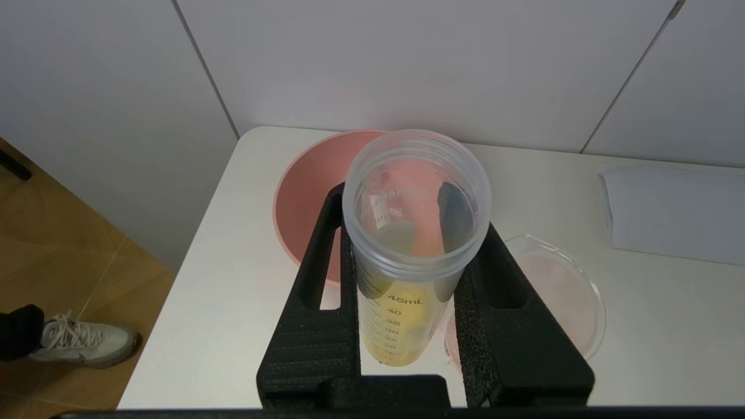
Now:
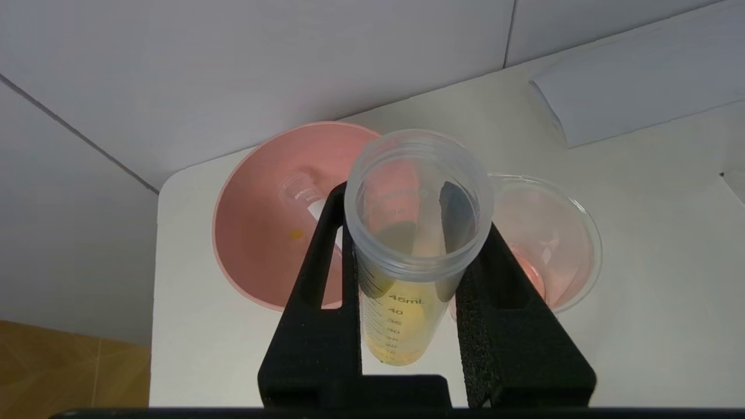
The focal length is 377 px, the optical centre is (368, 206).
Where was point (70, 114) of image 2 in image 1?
[206, 47]
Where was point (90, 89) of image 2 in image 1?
[231, 35]
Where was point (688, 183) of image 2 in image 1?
[712, 326]
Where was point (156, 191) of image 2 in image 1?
[238, 136]
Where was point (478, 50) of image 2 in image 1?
[563, 128]
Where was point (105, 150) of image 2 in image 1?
[216, 86]
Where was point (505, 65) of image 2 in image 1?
[583, 151]
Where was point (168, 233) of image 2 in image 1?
[235, 173]
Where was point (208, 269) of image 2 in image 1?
[255, 217]
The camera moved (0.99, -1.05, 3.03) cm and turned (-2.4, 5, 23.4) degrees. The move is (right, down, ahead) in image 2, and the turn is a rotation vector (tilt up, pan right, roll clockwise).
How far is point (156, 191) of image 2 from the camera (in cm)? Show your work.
In image 1: (238, 136)
Lens distortion: small
Corrected for the turn = (238, 136) rotated by (2.4, -5, -23.4) degrees = (179, 184)
Parallax in x = 179 - 156 = 23 px
Pixels from centre = 179 - 368 = -189 px
Depth = (focal length · move right - pixels from centre · move ahead) / parallax = (377 · 0.99 - (-189) · 3.03) / 23 = (373.23 - (-572.67)) / 23 = 945.9 / 23 = 41.1 cm
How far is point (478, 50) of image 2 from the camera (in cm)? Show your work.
In image 1: (563, 128)
Lens distortion: small
Corrected for the turn = (563, 128) rotated by (2.4, -5, -23.4) degrees = (478, 52)
Parallax in y = 52 - 50 = 2 px, too small to triangulate
Depth ≈ 36.3 cm
